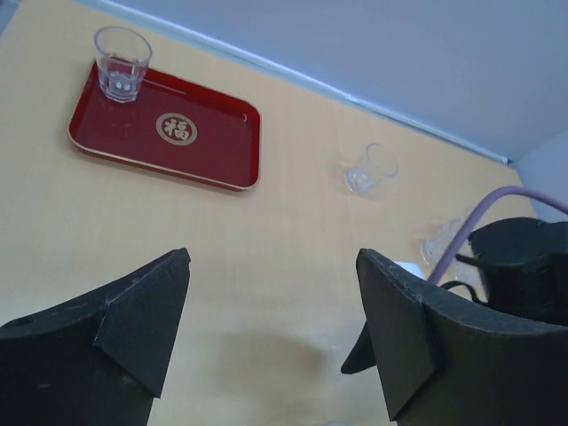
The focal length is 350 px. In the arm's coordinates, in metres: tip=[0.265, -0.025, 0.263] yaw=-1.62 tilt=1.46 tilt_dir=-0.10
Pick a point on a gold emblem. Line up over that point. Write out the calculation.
Gold emblem: pixel (176, 129)
Going straight down, the gripper lands at: (168, 358)
Offset right in the image ≈ -0.044 m (measured in the arm's xy plane; from this camera angle, the point appears right of the landing spot)
Offset up in the image ≈ 0.296 m
Image right, in the arm's axes = (cos(yaw), sin(yaw)) = (cos(-1.62), sin(-1.62)) = (-0.049, -0.999)
Image up, in the arm's axes = (-sin(yaw), cos(yaw)) = (0.999, -0.049)
Move = offset right · image right + offset up · image up = -0.044 · (-0.049, -0.999) + 0.296 · (0.999, -0.049) = (0.298, 0.029) m
Target = tip + move = (0.265, -0.025) + (0.298, 0.029) = (0.563, 0.004) m
Distance to move = √(0.298² + 0.029²) = 0.299 m
Lined up already (within 0.02 m)? 0.299 ≥ 0.02, so no
